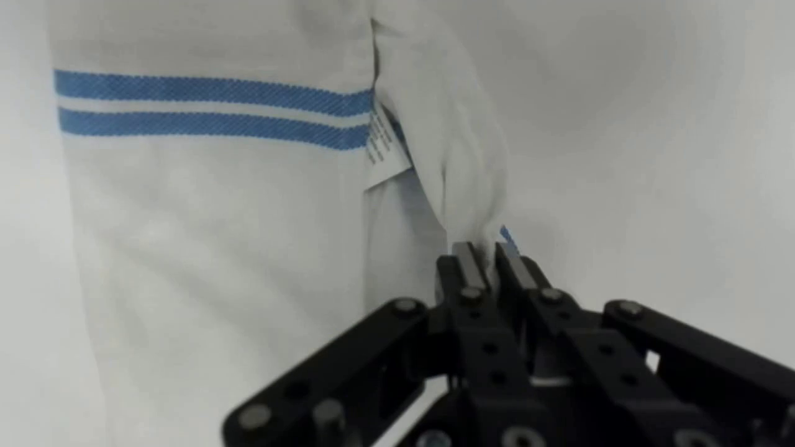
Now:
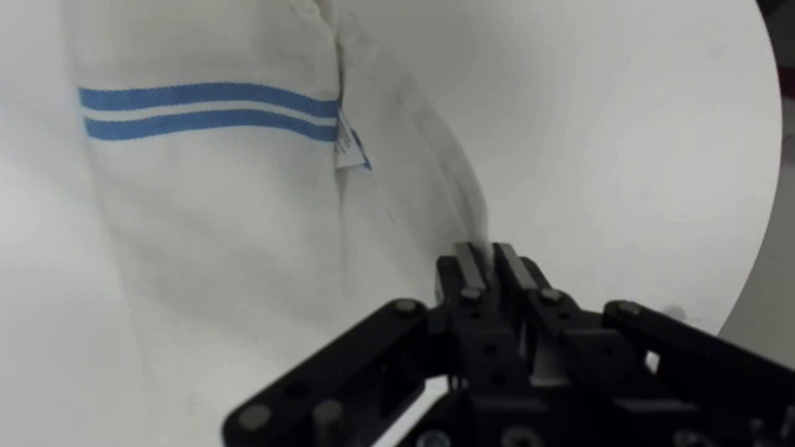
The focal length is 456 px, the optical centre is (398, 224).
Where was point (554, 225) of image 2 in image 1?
[698, 265]
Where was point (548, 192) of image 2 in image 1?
[682, 213]
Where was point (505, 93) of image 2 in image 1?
[601, 59]
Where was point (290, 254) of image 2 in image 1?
[303, 283]
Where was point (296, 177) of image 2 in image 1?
[304, 179]
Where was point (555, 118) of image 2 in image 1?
[686, 98]
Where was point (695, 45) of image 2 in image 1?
out of view
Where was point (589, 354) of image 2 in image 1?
on the gripper
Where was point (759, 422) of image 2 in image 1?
on the gripper
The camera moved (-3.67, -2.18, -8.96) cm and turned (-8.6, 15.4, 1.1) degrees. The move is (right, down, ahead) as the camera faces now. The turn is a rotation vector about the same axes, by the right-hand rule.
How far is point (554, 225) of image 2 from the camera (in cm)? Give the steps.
Match in image 1: (698, 265)
Lens distortion: small
Without the rotation = (698, 265) rotated by (8.6, -15.4, -1.1) degrees = (545, 191)
Parallax in y = 191 - 225 = -34 px
Pixels from centre = 191 - 224 = -33 px
Depth = (focal length * move down - pixels from centre * move ahead) / parallax = (456 * (-2.18) - (-33) * (-8.96)) / (-34) = (-994.08 - 295.68) / (-34) = -1289.76 / (-34) = 37.9 cm
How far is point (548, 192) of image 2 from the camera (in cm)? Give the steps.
Match in image 1: (682, 213)
Lens distortion: small
Without the rotation = (682, 213) rotated by (8.6, -15.4, -1.1) degrees = (535, 145)
Parallax in y = 145 - 192 = -47 px
Pixels from centre = 145 - 224 = -79 px
Depth = (focal length * move down - pixels from centre * move ahead) / parallax = (456 * (-2.18) - (-79) * (-8.96)) / (-47) = (-994.08 - 707.84) / (-47) = -1701.92 / (-47) = 36.2 cm
